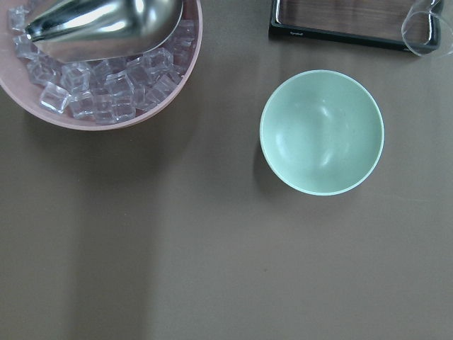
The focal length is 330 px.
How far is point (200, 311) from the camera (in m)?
0.383
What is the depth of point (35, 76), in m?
0.329
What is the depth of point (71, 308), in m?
0.373
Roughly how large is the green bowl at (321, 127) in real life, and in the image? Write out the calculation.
Actual size ≈ 13.4 cm
Edges: (322, 70), (322, 195)
Apparent size = 195 - 70 = 125 px
